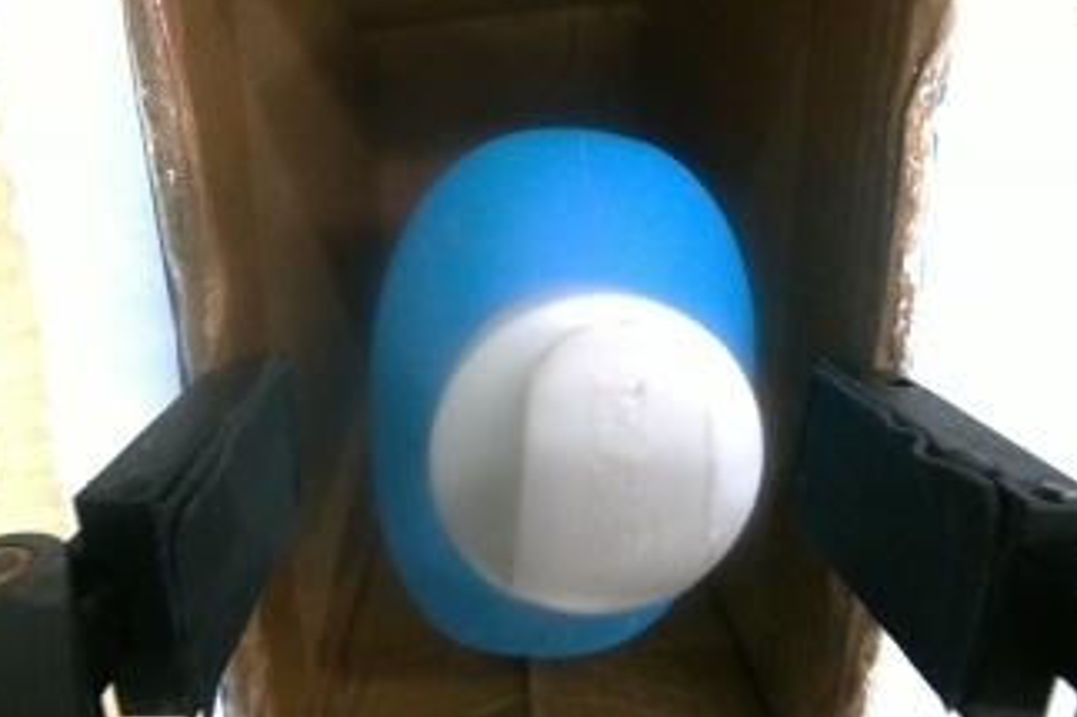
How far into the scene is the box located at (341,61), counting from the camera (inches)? approximately 7.6in
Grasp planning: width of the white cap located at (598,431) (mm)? approximately 33mm
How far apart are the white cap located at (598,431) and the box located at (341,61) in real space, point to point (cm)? approximately 15.6cm
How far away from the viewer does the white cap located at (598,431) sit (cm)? approximately 7.0cm
